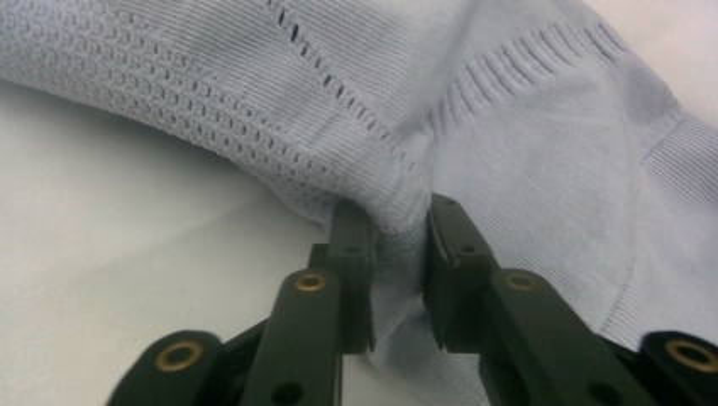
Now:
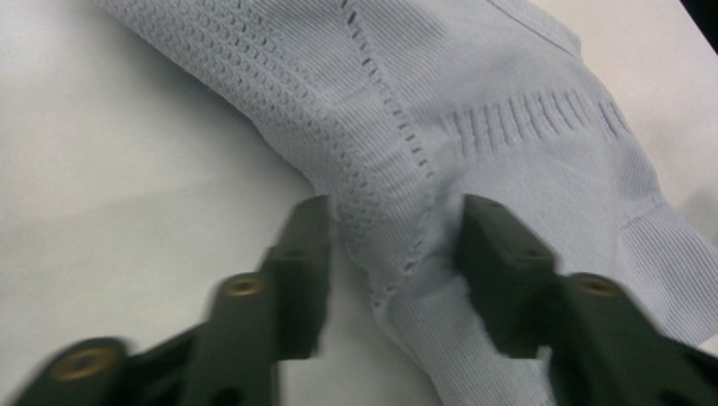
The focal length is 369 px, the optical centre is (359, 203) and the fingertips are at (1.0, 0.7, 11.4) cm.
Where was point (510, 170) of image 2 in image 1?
[315, 104]
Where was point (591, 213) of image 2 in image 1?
[449, 154]
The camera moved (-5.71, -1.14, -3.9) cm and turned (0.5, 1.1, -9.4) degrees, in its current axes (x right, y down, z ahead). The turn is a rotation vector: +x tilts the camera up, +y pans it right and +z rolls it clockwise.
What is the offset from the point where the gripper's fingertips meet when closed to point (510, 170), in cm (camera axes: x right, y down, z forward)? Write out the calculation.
Match in image 1: (315, 104)
Lens distortion: small
With the camera's turn undone = (315, 104) rotated by (-0.5, -1.1, 9.4) degrees = (324, 101)
Disparity in x = 324 - 510 = -186 px
Pixels from centre = 324 - 359 = -35 px
Depth = (focal length * move right - pixels from centre * move ahead) / disparity = (369 * (-5.71) - (-35) * (-3.9)) / (-186) = (-2106.99 - 136.5) / (-186) = -2243.49 / (-186) = 12.1 cm
Right of the camera = (x - centre x) * depth / focal length = (510 - 359) * 12.1 / 369 = 5.0 cm
Down from the camera = (y - centre y) * depth / focal length = (170 - 203) * 12.1 / 369 = -1.1 cm
From the fingertips = (right, down, depth) - fingertips = (5.0, -1.1, 12.1) - (1.0, 0.7, 11.4) = (4.0, -1.8, 0.7) cm
Between the fingers? maybe
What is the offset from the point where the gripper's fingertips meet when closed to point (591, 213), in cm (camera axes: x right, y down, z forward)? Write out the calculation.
Match in image 1: (449, 154)
Lens distortion: small
With the camera's turn undone = (449, 154) rotated by (-0.5, -1.1, 9.4) degrees = (448, 172)
Disparity in x = 448 - 591 = -143 px
Pixels from centre = 448 - 359 = 89 px
Depth = (focal length * move right - pixels from centre * move ahead) / disparity = (369 * (-5.71) - 89 * (-3.9)) / (-143) = (-2106.99 - (-347.1)) / (-143) = -1759.89 / (-143) = 12.3 cm
Right of the camera = (x - centre x) * depth / focal length = (591 - 359) * 12.3 / 369 = 7.7 cm
Down from the camera = (y - centre y) * depth / focal length = (213 - 203) * 12.3 / 369 = 0.3 cm
From the fingertips = (right, down, depth) - fingertips = (7.7, 0.3, 12.3) - (1.0, 0.7, 11.4) = (6.7, -0.4, 0.9) cm
Between the fingers? no
